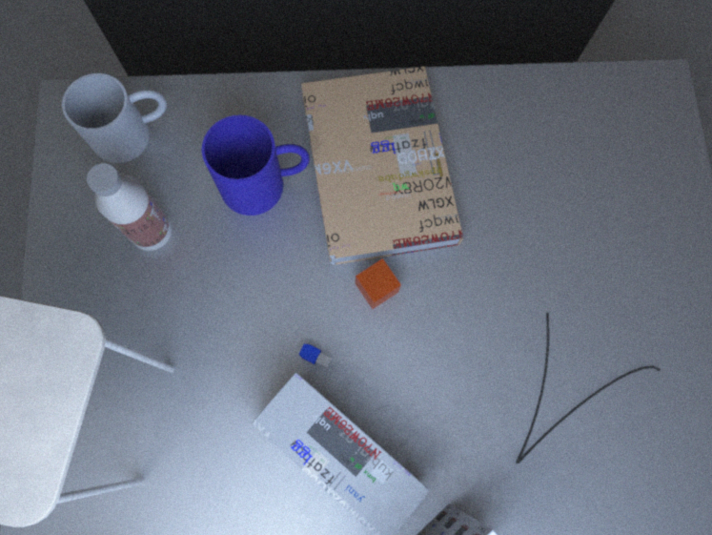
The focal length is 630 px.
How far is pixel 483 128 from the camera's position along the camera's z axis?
82.2cm

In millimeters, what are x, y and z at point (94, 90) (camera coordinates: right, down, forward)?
(-316, -214, 757)

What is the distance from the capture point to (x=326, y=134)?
78.3 centimetres

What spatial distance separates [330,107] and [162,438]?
446 millimetres

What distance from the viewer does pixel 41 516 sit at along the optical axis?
0.441m

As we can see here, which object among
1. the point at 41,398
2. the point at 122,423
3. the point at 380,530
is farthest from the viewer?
the point at 122,423

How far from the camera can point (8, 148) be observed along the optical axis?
1.462 metres

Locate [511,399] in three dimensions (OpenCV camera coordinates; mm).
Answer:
(182, 154, 730)

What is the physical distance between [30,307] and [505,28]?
3.174 ft

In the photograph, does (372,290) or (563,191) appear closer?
(372,290)

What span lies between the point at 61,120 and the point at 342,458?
0.562 metres

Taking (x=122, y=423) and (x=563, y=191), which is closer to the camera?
(x=122, y=423)

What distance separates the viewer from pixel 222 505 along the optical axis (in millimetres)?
692

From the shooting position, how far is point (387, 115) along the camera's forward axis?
0.792 m

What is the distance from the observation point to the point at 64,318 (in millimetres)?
478

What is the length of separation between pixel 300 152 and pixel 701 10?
1406 mm

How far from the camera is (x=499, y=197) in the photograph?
0.796 metres
